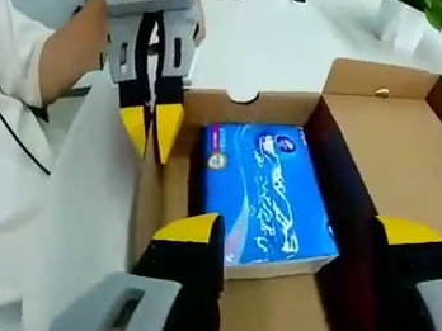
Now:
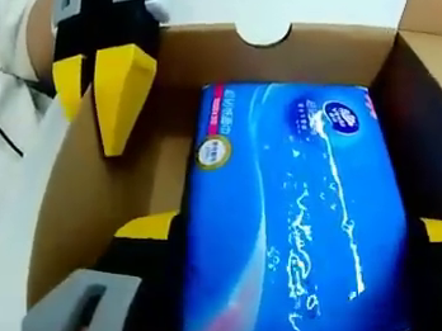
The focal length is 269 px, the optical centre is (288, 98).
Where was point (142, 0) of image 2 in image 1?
[181, 77]
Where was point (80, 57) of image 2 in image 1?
[141, 108]
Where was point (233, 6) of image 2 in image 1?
[204, 56]
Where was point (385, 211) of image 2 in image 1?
[309, 186]
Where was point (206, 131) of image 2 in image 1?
[214, 149]
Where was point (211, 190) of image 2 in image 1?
[222, 179]
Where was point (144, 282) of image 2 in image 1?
on the gripper
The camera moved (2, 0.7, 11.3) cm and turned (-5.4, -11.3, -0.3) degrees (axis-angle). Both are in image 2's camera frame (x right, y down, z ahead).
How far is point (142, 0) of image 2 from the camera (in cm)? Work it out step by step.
Same point in image 1: (181, 77)
Lens distortion: too large to triangulate
Estimated depth ≈ 9.5 cm
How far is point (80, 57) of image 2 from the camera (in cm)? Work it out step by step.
Same point in image 1: (141, 108)
Lens distortion: too large to triangulate
Estimated depth ≈ 9.1 cm
